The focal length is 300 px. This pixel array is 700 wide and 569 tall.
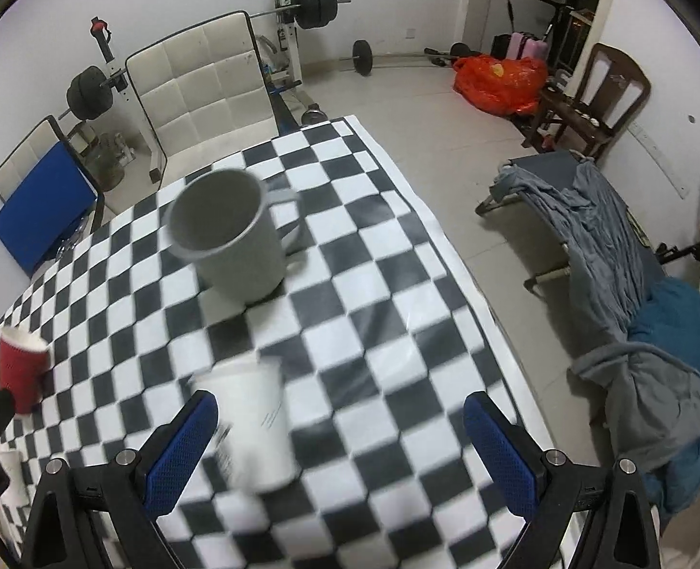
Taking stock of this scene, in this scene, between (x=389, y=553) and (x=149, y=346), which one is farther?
(x=149, y=346)

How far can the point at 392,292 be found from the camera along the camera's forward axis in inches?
10.90

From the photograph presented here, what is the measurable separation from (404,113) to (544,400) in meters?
1.658

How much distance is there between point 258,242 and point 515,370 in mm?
251

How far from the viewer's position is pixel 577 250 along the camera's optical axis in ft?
2.577

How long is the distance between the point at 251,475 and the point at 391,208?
28.5 centimetres

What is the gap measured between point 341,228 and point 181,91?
830 millimetres

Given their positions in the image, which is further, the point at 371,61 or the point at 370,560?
the point at 371,61

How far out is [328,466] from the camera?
21.2 centimetres

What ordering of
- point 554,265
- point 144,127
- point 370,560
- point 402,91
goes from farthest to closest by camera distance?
point 402,91 → point 144,127 → point 554,265 → point 370,560

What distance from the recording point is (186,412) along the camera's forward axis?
0.086 metres

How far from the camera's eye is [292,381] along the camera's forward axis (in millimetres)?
243

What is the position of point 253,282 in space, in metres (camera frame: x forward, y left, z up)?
(0.240, 0.080, 0.002)

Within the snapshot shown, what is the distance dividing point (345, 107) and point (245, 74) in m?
1.020

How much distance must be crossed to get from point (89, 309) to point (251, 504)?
0.308 m

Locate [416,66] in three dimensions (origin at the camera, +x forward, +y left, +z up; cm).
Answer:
(193.2, -55.2, 180.7)

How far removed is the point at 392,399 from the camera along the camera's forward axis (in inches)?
9.28

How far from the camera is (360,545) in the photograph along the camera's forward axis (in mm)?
179

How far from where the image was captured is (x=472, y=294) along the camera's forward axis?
0.275m

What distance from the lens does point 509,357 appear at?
0.815 feet

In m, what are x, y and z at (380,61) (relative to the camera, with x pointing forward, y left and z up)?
(1.887, -0.260, 1.790)

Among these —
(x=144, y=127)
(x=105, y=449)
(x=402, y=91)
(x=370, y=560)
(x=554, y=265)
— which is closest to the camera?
(x=370, y=560)

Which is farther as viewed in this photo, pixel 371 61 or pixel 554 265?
pixel 371 61
